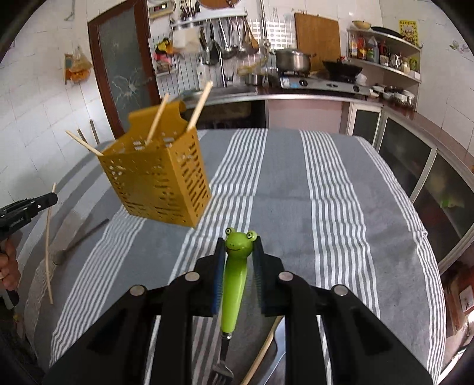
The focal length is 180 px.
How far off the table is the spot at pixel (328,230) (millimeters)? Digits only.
0
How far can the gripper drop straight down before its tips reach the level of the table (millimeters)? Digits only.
91
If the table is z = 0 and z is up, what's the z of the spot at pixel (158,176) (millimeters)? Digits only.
90
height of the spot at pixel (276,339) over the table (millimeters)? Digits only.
0
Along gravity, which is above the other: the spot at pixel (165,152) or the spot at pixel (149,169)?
spot at pixel (165,152)
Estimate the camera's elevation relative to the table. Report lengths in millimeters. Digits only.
205
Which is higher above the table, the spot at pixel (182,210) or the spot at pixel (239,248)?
spot at pixel (239,248)
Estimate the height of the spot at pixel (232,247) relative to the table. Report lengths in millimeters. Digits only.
105
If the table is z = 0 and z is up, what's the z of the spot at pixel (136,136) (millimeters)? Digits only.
118
